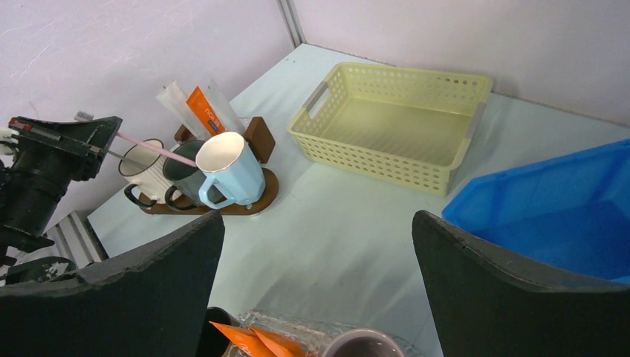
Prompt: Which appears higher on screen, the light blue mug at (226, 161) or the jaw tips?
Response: The light blue mug at (226, 161)

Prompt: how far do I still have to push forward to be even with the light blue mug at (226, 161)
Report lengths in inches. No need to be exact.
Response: 10 in

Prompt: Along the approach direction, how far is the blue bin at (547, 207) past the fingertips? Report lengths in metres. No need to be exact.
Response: 0.16 m

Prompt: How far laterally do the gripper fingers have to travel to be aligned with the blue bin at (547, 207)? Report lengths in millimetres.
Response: Right by 307 mm

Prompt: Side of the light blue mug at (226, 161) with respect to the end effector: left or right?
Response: Left

